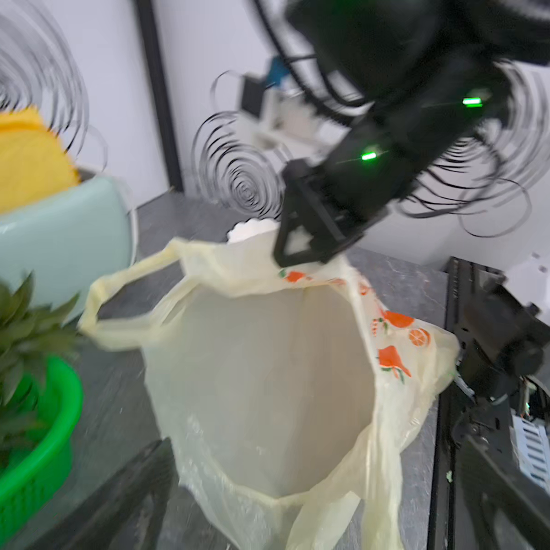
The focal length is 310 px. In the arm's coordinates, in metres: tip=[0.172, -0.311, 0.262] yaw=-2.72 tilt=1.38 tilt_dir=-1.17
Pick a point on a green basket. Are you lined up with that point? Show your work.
Green basket: pixel (16, 485)
Where the gripper would land if lowered vertically: below the image
Error right in the image ≈ -0.197 m
Error up in the image ≈ 0.045 m
Image right, in the arm's axes = (cos(yaw), sin(yaw)) = (cos(-2.72), sin(-2.72)) = (-0.912, -0.409)
Image up, in the arm's axes = (-sin(yaw), cos(yaw)) = (0.409, -0.912)
Move = error right × image right + error up × image up = -0.197 × (-0.912, -0.409) + 0.045 × (0.409, -0.912) = (0.198, 0.040) m
Goal = tip + move = (0.172, -0.311) + (0.198, 0.040) = (0.370, -0.271) m
Length of the move = √(0.198² + 0.040²) = 0.202 m
Lined up (within 0.02 m)? 0.202 ≥ 0.02, so no
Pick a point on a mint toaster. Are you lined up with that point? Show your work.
Mint toaster: pixel (20, 248)
Where the gripper would land if lowered vertically: below the image
Error right in the image ≈ -0.332 m
Error up in the image ≈ 0.260 m
Image right, in the arm's axes = (cos(yaw), sin(yaw)) = (cos(-2.72), sin(-2.72)) = (-0.912, -0.409)
Image up, in the arm's axes = (-sin(yaw), cos(yaw)) = (0.409, -0.912)
Move = error right × image right + error up × image up = -0.332 × (-0.912, -0.409) + 0.260 × (0.409, -0.912) = (0.409, -0.101) m
Goal = tip + move = (0.172, -0.311) + (0.409, -0.101) = (0.581, -0.412) m
Length of the move = √(0.409² + (-0.101)²) = 0.421 m
Lined up (within 0.02 m)? 0.421 ≥ 0.02, so no
